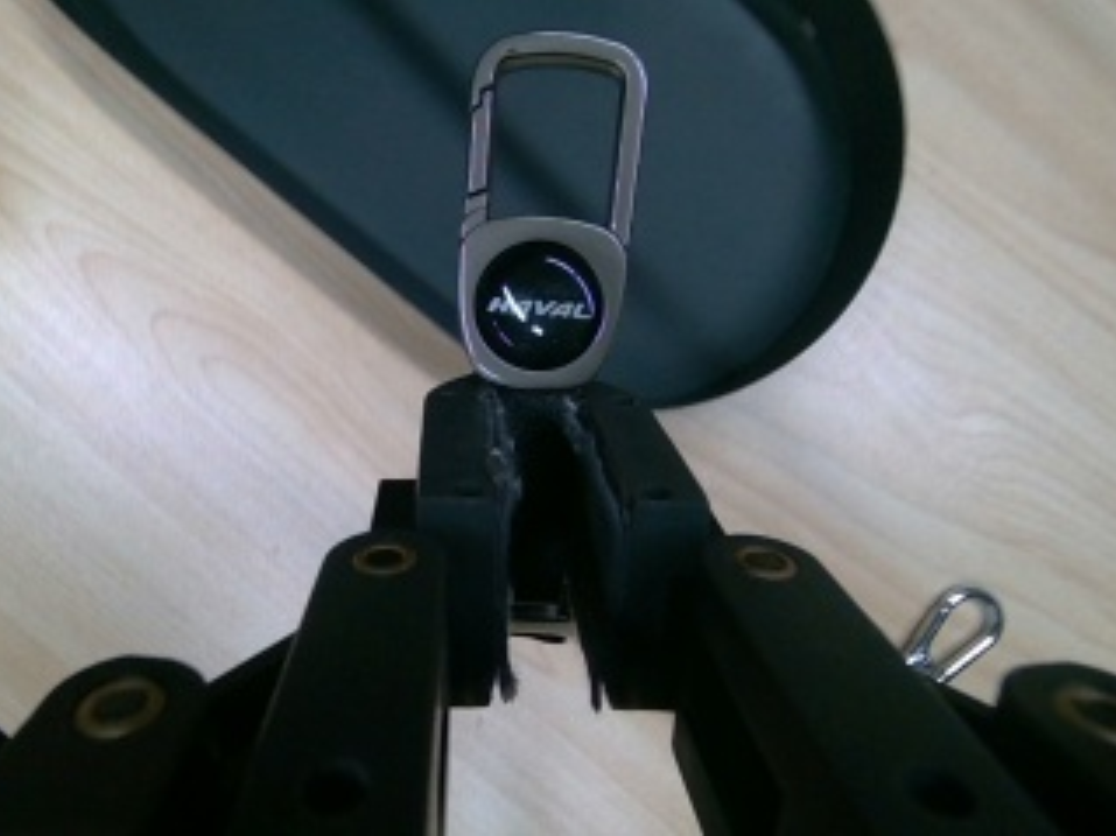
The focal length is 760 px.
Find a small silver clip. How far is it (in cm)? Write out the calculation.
Position in the image: (960, 599)
Edge pixels: (930, 610), (977, 657)
Size in the image = √((977 - 930)² + (657 - 610)²) = 66 px
Physical size ≈ 2.3 cm
Distance from the camera = focal length · physical size / size in the image = 760 · 2.3 / 66 = 26.5 cm
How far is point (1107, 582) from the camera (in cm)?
25.4
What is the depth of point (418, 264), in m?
0.244
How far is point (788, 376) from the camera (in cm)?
24.9
